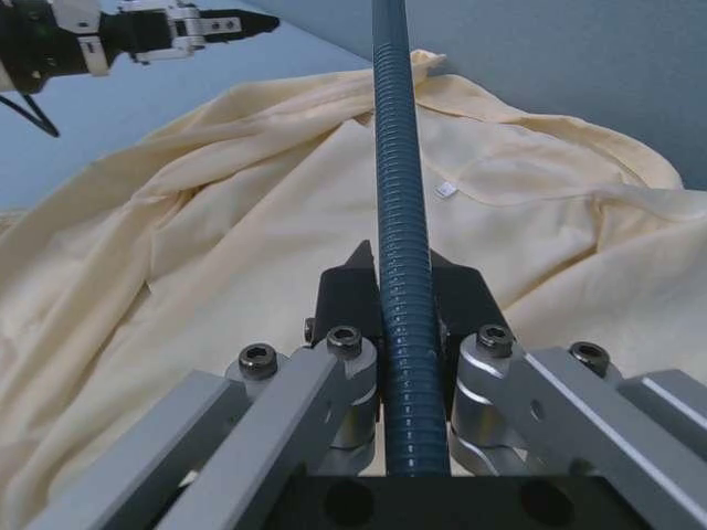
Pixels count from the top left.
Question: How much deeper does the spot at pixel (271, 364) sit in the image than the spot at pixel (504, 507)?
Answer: about 4.1 centimeters

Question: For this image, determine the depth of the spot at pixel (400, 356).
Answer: about 12.4 centimeters

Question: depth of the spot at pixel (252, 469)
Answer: about 6.6 centimeters

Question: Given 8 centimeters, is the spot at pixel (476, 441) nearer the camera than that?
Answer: no

